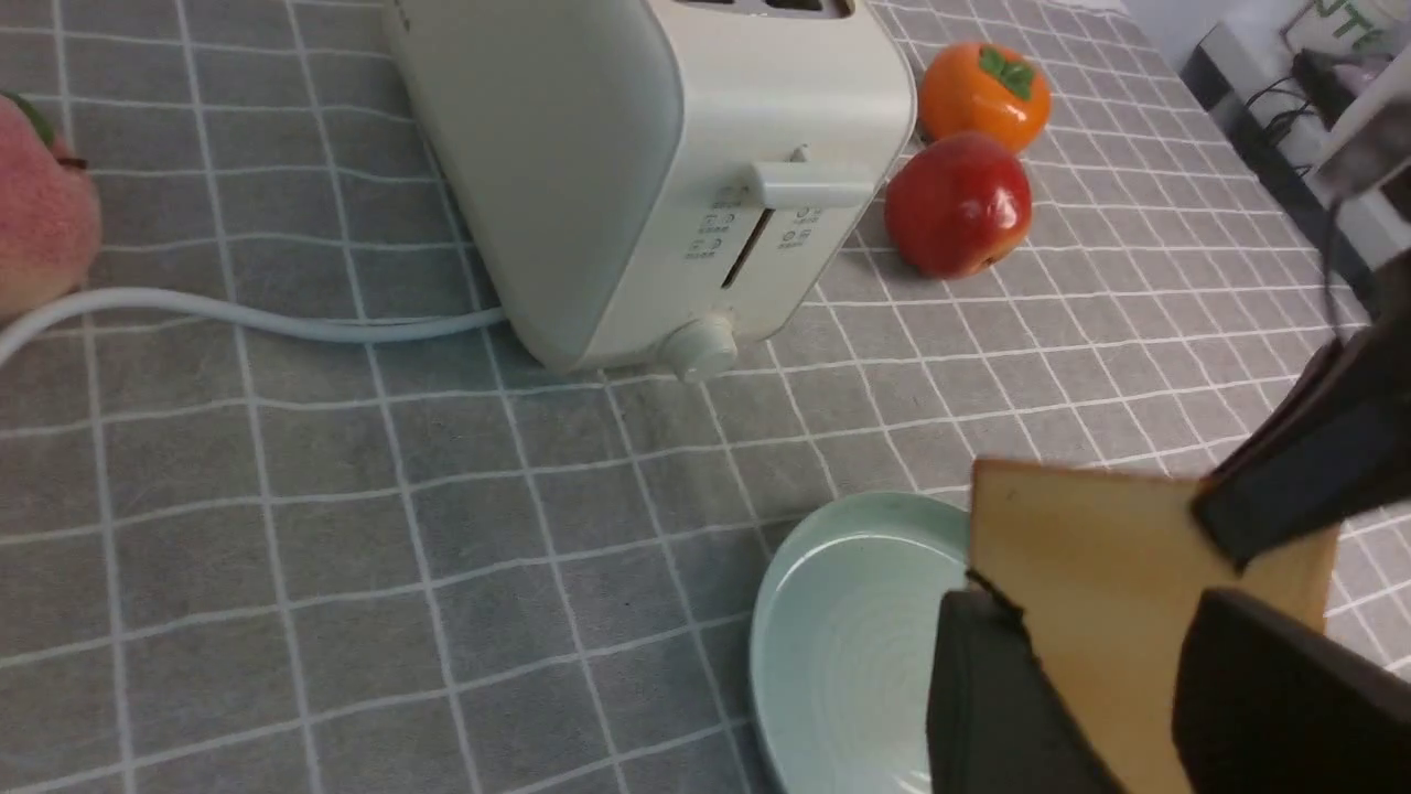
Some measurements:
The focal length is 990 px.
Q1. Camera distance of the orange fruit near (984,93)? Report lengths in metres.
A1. 0.615 m

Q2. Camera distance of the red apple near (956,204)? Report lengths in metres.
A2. 0.533 m

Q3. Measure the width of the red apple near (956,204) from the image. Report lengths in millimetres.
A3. 79 mm

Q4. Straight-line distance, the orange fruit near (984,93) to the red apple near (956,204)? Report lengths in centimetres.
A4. 12.5 cm

